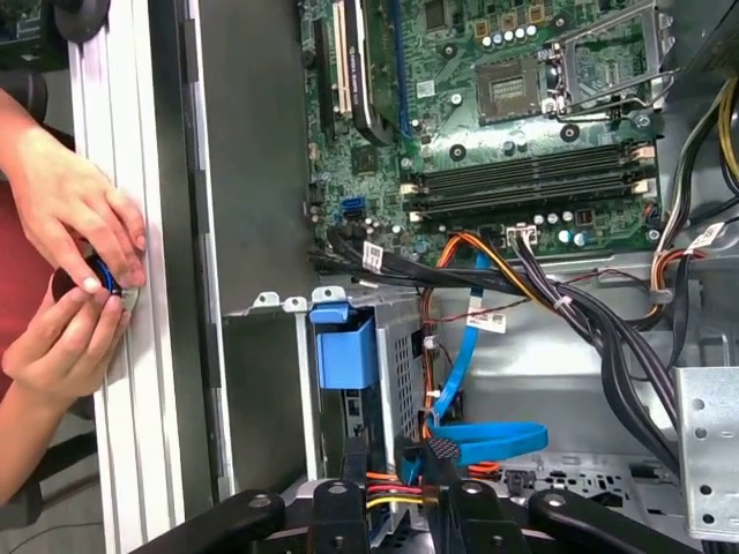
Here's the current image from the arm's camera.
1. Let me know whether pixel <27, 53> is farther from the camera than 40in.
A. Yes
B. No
A. Yes
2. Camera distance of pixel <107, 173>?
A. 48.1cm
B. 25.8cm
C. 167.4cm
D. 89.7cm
A. 48.1cm
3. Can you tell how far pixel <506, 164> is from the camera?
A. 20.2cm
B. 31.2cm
B. 31.2cm
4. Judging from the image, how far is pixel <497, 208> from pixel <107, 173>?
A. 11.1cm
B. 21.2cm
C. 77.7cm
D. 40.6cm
D. 40.6cm
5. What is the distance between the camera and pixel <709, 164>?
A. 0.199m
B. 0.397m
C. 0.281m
C. 0.281m
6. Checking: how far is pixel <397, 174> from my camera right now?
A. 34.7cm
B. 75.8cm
A. 34.7cm
